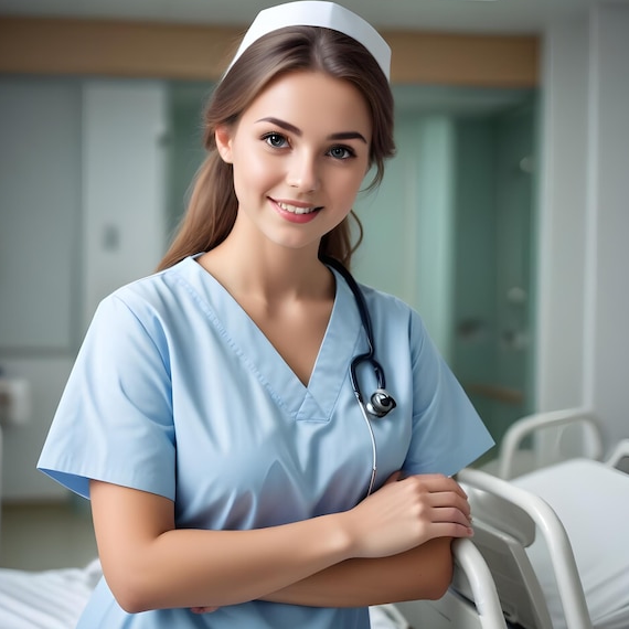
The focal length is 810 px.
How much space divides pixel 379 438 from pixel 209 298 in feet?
0.88

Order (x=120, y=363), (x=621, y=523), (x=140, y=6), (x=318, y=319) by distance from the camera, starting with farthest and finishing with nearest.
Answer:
(x=140, y=6) → (x=621, y=523) → (x=318, y=319) → (x=120, y=363)

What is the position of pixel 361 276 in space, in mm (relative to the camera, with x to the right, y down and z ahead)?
(224, -182, 3864)

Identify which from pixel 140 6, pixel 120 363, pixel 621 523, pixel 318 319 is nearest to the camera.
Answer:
pixel 120 363

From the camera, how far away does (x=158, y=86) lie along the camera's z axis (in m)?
3.59

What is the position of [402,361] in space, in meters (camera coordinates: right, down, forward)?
(0.11, 0.06, 1.04)

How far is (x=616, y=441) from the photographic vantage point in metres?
3.43

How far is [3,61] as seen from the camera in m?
3.48

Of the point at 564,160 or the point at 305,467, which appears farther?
the point at 564,160

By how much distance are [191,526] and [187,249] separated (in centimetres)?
39

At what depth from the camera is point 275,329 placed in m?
1.02

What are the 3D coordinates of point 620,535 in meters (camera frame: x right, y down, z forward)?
(0.50, 0.36, 1.33)

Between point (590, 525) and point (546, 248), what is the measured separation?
2499 mm

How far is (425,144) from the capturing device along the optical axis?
3.82m

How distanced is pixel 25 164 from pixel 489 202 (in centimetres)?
214

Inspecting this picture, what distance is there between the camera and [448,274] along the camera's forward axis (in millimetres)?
3851

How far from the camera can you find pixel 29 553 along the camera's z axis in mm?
3111

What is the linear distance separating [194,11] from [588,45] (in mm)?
1742

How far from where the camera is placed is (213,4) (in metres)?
3.36

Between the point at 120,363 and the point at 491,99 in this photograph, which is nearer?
the point at 120,363

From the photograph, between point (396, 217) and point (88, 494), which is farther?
point (396, 217)

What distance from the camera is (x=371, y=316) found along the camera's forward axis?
1100mm

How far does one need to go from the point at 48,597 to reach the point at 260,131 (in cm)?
97
